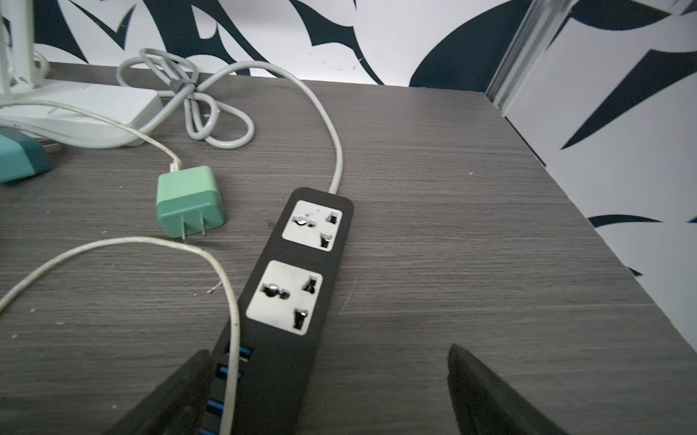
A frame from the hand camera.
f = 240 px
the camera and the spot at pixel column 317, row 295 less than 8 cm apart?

no

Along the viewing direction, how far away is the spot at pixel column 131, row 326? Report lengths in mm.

149 mm

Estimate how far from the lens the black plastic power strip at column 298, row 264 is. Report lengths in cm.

15.0 cm

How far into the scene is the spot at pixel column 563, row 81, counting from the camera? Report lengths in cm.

33.7 cm

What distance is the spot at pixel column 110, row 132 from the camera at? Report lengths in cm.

23.3 cm

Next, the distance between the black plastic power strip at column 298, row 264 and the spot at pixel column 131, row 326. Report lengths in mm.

107 mm

